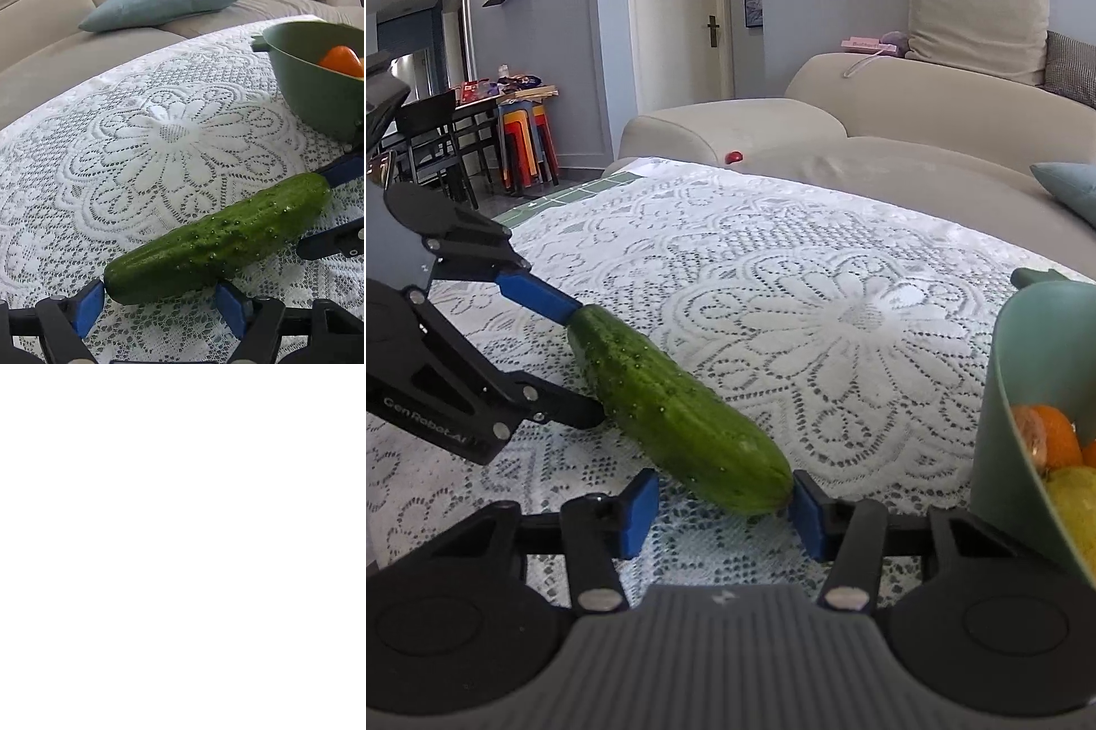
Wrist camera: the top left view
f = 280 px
Comparing the green bowl at pixel (321, 95) and the beige sofa at pixel (21, 54), the more distant object is the beige sofa.
The estimated width of the long green cucumber at pixel (220, 238) is 4 centimeters.
Looking through the camera, the long green cucumber at pixel (220, 238) is about 14 centimeters away.
